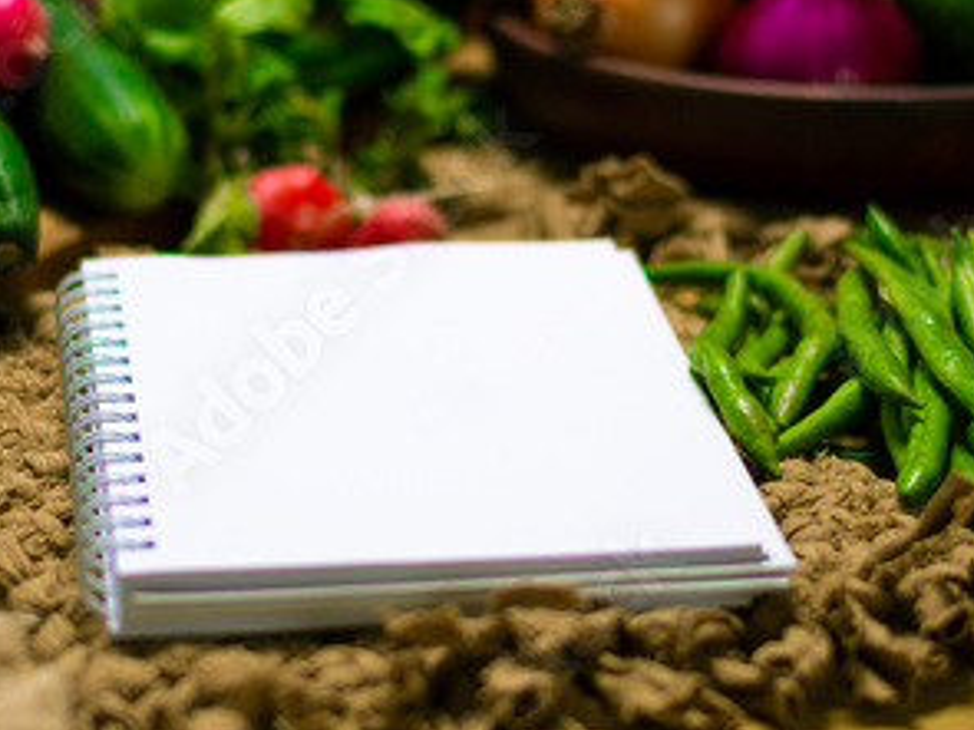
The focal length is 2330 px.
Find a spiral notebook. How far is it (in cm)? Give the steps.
Location: (394, 440)
Endpoints: (70, 421), (737, 460)
Size in the image = sqrt((737 - 70)^2 + (460 - 421)^2) = 668 px
Actual size ≈ 17.6 cm
Distance from the camera = focal length * actual size / size in the image = 2330 * 17.6 / 668 = 61.4 cm
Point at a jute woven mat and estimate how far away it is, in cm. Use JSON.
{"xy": [493, 658], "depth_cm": 55.6}
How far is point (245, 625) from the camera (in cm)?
56.5
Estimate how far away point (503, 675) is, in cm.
54.7
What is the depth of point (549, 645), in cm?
55.1
